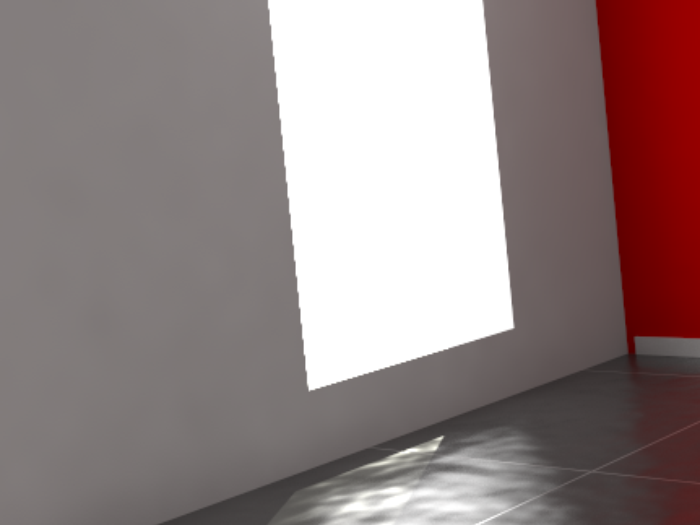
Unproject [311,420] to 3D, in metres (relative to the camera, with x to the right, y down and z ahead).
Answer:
(-0.15, 0.61, 5.71)

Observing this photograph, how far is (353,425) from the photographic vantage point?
231 inches

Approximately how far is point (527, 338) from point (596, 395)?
47 cm

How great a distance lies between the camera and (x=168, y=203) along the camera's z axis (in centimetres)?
521

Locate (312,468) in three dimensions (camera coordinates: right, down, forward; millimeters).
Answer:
(-138, 796, 5701)

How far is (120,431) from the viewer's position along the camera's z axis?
508 cm

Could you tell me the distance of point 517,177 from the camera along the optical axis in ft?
21.7

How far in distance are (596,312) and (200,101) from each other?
2635 mm

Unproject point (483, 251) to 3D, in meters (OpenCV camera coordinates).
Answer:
(0.62, -0.05, 6.67)

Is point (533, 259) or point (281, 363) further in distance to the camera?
point (533, 259)

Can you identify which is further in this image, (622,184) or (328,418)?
(622,184)

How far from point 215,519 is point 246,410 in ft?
1.54

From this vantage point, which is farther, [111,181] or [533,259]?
[533,259]

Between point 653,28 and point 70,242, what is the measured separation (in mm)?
3265

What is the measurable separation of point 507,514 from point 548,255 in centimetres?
224

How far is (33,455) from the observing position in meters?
4.84

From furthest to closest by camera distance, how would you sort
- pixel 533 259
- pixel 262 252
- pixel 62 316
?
pixel 533 259, pixel 262 252, pixel 62 316

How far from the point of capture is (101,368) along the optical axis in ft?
16.5

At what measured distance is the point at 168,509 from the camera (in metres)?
5.22

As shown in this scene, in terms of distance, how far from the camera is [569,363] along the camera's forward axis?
22.7 feet

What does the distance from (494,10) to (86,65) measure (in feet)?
7.34

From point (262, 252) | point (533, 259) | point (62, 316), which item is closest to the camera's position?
point (62, 316)

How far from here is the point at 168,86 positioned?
5.20 m
